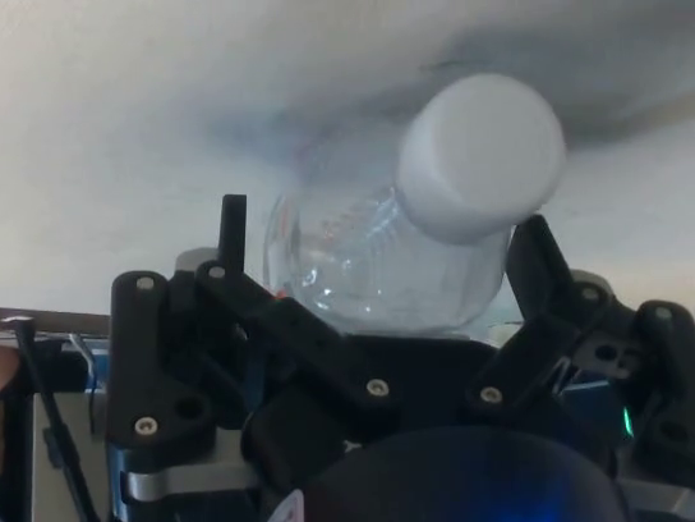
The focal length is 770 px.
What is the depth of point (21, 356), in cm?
190.9
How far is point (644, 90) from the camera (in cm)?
20.6
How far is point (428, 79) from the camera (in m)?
0.199
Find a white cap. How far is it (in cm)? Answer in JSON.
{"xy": [482, 156], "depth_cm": 16.0}
